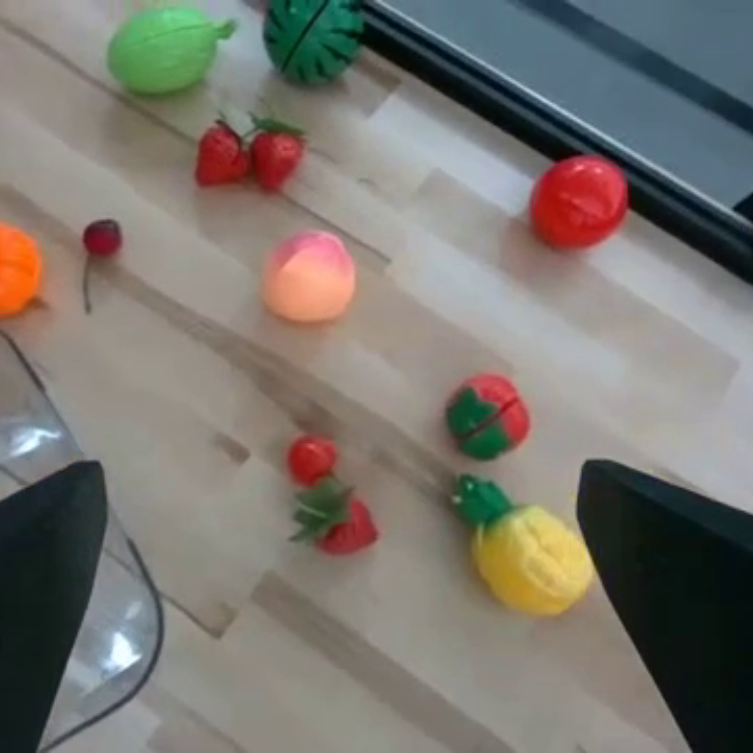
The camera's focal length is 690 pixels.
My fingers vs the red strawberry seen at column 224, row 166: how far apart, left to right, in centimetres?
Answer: 5.5 centimetres left
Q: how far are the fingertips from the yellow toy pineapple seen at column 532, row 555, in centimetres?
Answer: 24.7 centimetres
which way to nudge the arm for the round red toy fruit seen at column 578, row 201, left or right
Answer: right
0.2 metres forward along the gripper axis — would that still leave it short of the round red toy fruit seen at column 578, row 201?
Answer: yep
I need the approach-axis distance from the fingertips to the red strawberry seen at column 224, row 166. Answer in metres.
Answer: 0.330 metres
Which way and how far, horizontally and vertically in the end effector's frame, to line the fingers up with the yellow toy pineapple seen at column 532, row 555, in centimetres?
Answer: 10.1 centimetres right and 13.9 centimetres down
